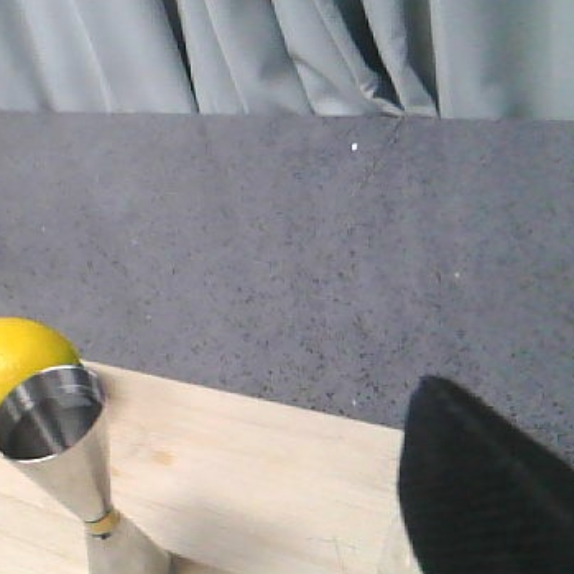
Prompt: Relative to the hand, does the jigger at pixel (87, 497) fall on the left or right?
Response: left

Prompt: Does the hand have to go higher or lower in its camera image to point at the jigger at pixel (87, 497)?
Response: down

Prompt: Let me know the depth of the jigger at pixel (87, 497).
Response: about 31.0 cm

